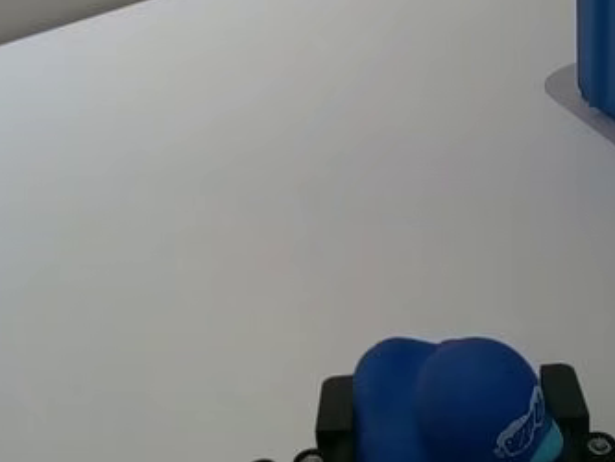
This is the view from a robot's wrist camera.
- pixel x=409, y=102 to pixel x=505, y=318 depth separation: 0.086m
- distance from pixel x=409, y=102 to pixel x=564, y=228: 0.096m
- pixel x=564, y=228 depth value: 0.238m
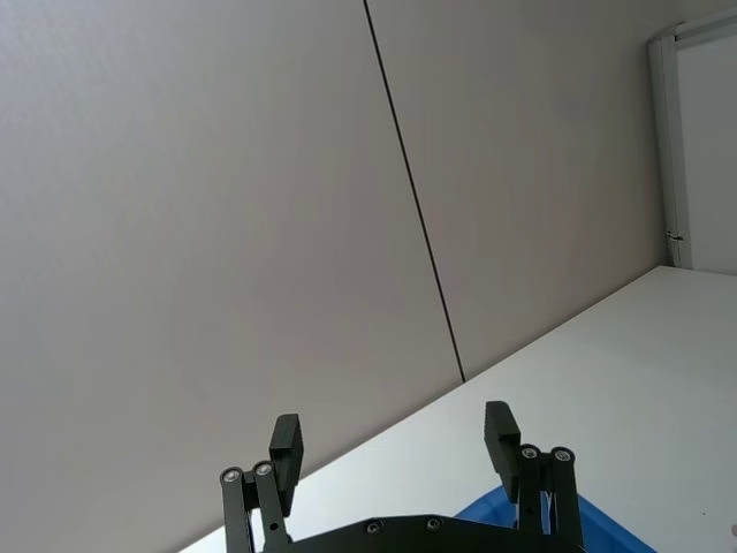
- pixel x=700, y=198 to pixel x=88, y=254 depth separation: 0.252m
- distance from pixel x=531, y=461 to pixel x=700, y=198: 0.685m
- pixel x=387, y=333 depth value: 0.545m
